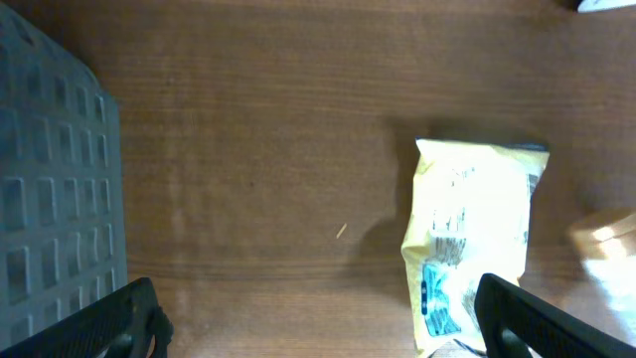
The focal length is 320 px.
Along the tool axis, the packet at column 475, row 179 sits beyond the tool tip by 194 millimeters.
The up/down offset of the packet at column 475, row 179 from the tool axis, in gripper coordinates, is 57 millimeters down.
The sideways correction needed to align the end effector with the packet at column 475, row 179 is 143 millimeters right.
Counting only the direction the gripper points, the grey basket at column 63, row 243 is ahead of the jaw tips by 104 millimeters.
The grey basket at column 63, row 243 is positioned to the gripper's left.
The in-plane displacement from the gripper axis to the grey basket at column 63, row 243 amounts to 174 millimeters left and 62 millimeters down.
